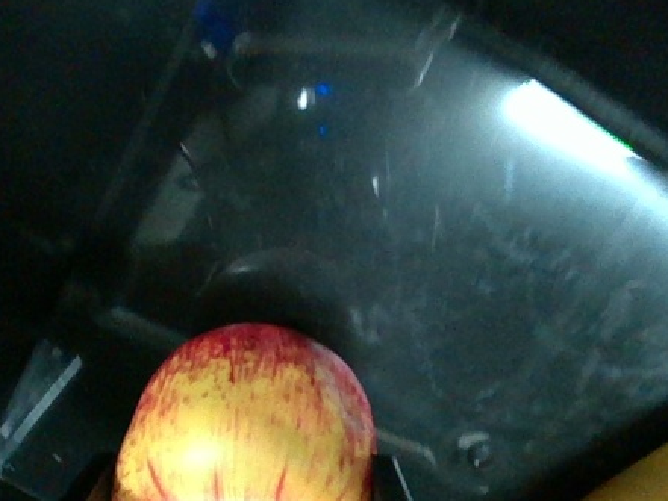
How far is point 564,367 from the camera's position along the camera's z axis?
0.195m

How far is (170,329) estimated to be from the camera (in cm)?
19.3

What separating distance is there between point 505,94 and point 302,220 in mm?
67

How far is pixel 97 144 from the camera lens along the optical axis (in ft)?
0.487

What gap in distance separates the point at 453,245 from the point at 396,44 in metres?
0.061

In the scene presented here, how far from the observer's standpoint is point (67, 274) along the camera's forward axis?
0.598 ft

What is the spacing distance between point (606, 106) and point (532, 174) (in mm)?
26

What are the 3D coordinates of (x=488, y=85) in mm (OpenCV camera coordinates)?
(42, -45, 169)

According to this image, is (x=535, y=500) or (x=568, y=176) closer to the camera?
(x=568, y=176)

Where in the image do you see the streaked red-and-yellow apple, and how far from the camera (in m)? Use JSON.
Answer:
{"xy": [244, 479], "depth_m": 0.125}

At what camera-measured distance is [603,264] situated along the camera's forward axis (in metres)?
0.184

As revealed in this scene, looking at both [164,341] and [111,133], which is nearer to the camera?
[111,133]

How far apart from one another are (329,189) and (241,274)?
0.128 feet

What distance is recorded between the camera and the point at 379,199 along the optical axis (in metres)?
0.179

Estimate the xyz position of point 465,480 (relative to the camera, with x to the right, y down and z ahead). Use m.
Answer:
(0.046, 0.082, 0.209)

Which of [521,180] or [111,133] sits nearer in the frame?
[111,133]

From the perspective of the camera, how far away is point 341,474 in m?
0.133

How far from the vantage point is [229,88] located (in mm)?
169
